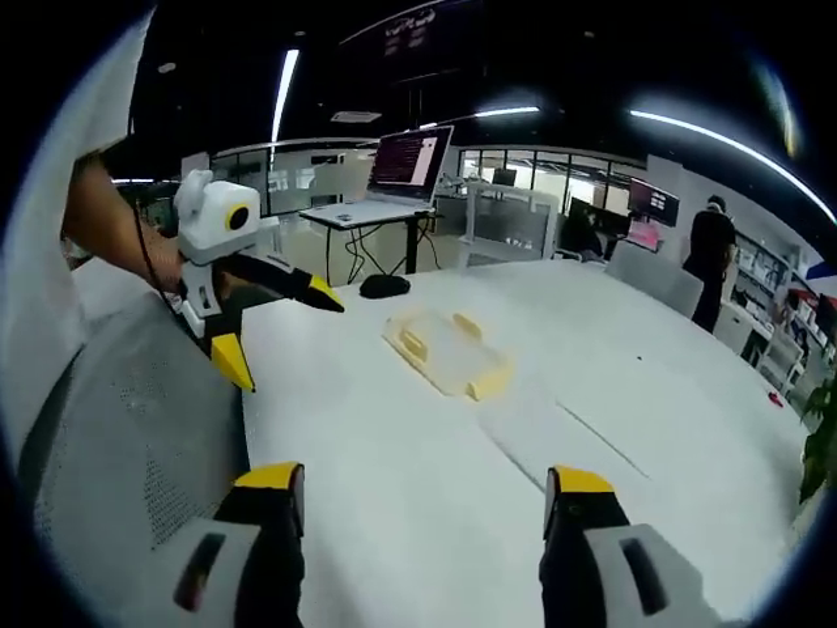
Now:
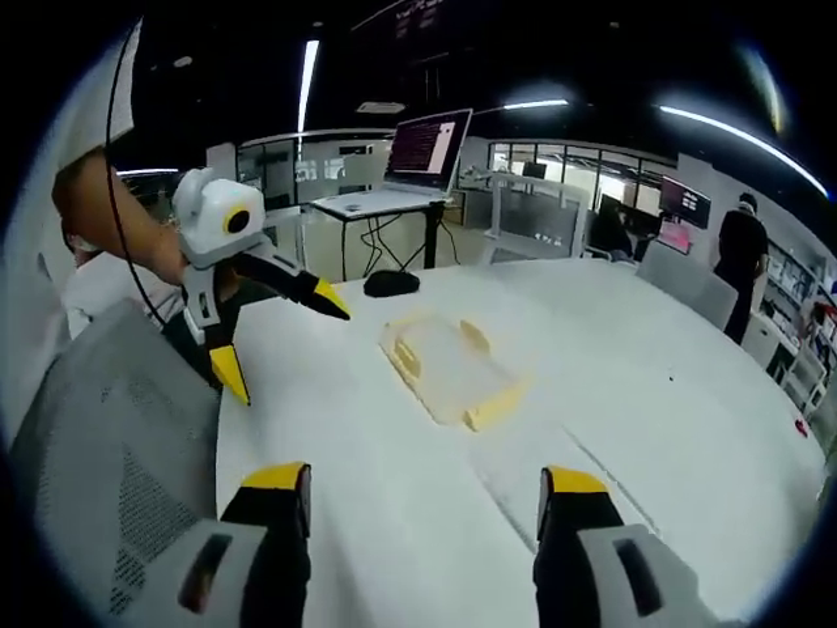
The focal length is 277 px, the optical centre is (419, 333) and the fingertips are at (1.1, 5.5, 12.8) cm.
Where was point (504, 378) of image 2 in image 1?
[497, 360]
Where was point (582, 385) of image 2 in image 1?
[565, 365]
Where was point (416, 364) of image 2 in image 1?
[423, 349]
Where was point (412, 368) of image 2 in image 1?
[419, 353]
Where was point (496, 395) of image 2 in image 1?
[492, 373]
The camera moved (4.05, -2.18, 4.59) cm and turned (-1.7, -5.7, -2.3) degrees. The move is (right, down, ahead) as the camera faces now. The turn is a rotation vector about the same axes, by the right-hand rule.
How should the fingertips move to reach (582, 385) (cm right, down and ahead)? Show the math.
Match in image 1: (565, 365)
Lens distortion: too large to triangulate
Depth by eye ≈ 29.4 cm
Right of the camera ≈ 20.0 cm
Down from the camera ≈ 6.3 cm
Offset = (right, down, depth) − fingertips = (20.0, 6.3, 29.4) − (1.1, 5.5, 12.8) = (18.9, 0.8, 16.6) cm
If I closed now, would that point be between the fingertips? no
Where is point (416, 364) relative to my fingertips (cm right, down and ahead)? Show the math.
Match in image 1: (423, 349)
Lens distortion: small
With the camera's turn undone = (423, 349) rotated by (1.7, 5.7, 2.3) degrees = (450, 342)
Disparity in x = 450 − 416 = 34 px
Pixels from centre = 450 − 419 = 31 px
Depth = (focal length × move right − pixels from centre × move ahead) / disparity = (277 × 4.05 − 31 × 4.59) / 34 = (1121.85 − 142.29) / 34 = 979.56 / 34 = 28.8 cm
Right of the camera = (x − centre x) × depth / focal length = (416 − 419) × 28.8 / 277 = -0.3 cm
Down from the camera = (y − centre y) × depth / focal length = (364 − 333) × 28.8 / 277 = 3.2 cm
Offset = (right, down, depth) − fingertips = (-0.3, 3.2, 28.8) − (1.1, 5.5, 12.8) = (-1.4, -2.3, 16.0) cm
If I closed now, would that point be between the fingertips? no
